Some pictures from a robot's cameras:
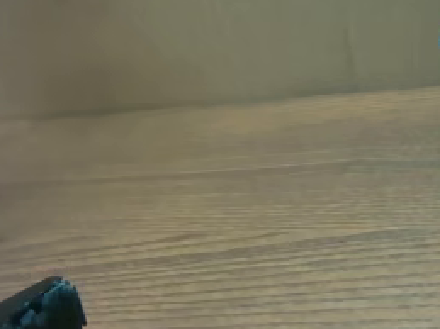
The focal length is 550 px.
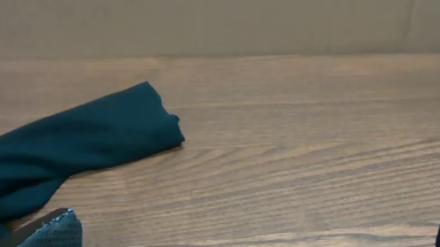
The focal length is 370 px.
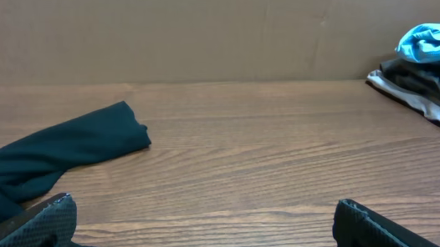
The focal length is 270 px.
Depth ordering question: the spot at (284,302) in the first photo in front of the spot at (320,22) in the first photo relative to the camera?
yes
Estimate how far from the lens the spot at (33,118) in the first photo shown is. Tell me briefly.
Roughly 811 millimeters from the viewpoint.
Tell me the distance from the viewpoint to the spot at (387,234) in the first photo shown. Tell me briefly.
Estimated at 398 millimeters.
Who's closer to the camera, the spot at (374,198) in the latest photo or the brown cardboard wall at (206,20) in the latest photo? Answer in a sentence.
The spot at (374,198) in the latest photo is in front.
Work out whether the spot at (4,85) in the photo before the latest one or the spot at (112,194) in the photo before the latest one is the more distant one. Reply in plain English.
Looks like the spot at (4,85) in the photo before the latest one.
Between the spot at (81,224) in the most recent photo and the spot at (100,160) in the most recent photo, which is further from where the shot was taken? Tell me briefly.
The spot at (100,160) in the most recent photo.
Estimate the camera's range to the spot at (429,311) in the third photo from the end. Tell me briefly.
Close to 327 millimeters.
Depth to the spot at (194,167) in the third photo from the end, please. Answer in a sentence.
It's about 569 millimeters away.
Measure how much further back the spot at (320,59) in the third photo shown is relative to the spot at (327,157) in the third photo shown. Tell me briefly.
Something like 255 millimeters.
